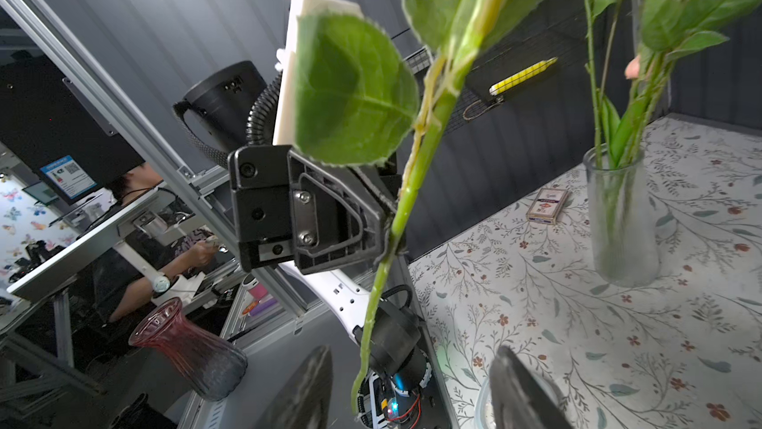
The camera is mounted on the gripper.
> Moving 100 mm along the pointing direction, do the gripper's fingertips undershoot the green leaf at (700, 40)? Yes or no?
yes
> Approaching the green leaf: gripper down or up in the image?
up
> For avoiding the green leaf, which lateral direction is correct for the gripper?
left
